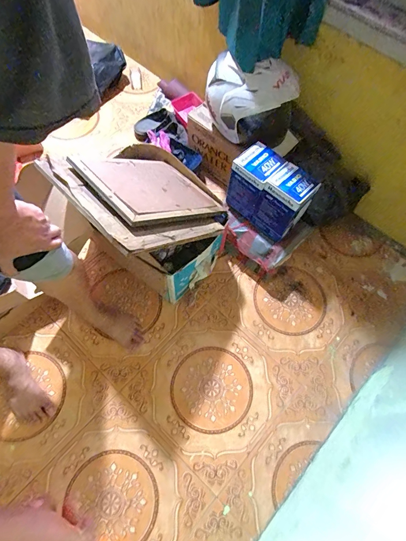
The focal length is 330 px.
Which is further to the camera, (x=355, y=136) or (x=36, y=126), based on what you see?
(x=355, y=136)

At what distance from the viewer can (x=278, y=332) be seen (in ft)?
3.56

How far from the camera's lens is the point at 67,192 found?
0.78m

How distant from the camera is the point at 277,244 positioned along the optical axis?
108.2cm

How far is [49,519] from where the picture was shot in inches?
9.62

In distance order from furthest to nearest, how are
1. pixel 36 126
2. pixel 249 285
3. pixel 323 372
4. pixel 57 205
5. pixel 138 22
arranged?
pixel 138 22 → pixel 249 285 → pixel 323 372 → pixel 57 205 → pixel 36 126

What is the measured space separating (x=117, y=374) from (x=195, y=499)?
40.9 centimetres

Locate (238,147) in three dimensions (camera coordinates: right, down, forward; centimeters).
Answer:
(12.3, -42.6, 113.7)

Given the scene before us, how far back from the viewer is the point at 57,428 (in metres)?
0.96

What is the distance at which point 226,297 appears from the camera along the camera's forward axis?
1134 mm

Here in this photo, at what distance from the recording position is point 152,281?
1124 mm

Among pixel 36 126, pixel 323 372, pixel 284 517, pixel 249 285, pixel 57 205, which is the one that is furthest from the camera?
pixel 249 285

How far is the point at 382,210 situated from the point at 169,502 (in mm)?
1215

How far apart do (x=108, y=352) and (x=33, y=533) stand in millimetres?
834

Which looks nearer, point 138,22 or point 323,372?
point 323,372

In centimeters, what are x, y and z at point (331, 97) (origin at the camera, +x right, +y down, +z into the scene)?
(46.5, -62.6, 118.6)

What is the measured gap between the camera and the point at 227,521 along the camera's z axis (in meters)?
0.87

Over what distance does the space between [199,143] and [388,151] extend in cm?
69.5

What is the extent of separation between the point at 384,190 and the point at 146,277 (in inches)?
36.19

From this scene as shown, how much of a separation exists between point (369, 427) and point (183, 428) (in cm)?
50.7

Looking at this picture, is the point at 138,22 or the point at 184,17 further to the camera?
the point at 138,22

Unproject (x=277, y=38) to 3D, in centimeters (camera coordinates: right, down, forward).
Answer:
(20.6, -64.3, 91.0)

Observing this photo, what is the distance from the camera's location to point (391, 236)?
1.31 meters
